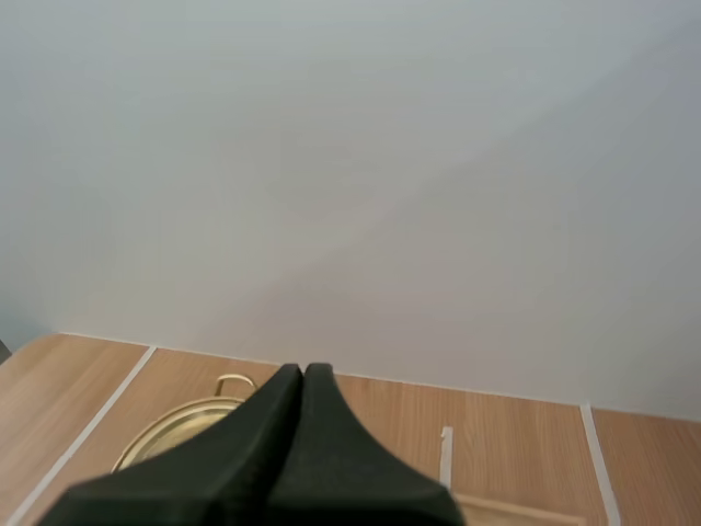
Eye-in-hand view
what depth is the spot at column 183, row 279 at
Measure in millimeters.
556 millimetres
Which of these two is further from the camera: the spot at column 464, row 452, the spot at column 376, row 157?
the spot at column 464, row 452
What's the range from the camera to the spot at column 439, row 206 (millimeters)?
415 millimetres
